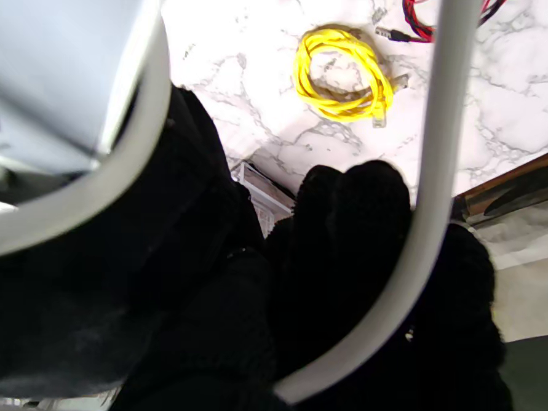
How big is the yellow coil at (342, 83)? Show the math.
Real size ≈ 7.9 cm
Edges: (342, 121), (344, 31)
Size in pixels = sqrt((344 - 342)^2 + (121 - 31)^2) = 90 px
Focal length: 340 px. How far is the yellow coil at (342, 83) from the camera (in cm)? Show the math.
Depth = focal length * real size / size in pixels = 340 * 7.9 / 90 = 29.8 cm
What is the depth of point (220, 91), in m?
0.330
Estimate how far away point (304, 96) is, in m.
0.319
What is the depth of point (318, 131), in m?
0.375
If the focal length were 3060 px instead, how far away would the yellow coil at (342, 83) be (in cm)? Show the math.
Depth = focal length * real size / size in pixels = 3060 * 7.9 / 90 = 268.6 cm
